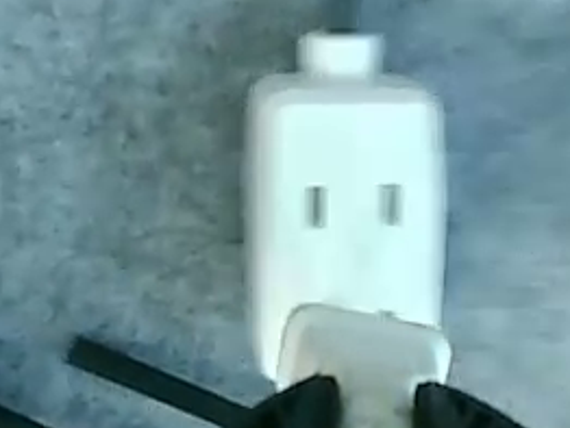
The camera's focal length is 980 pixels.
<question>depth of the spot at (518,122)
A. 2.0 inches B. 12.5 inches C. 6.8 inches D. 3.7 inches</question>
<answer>C.</answer>
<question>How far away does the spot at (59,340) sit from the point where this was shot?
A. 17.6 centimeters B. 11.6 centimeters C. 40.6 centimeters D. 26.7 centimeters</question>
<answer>A.</answer>
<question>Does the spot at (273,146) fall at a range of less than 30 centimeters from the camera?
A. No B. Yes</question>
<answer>B.</answer>
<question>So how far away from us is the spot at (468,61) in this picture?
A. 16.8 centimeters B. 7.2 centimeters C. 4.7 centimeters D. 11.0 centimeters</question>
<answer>A.</answer>
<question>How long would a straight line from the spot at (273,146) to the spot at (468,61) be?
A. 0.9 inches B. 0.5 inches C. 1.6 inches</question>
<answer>C.</answer>
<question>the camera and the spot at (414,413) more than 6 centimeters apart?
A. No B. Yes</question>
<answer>B.</answer>
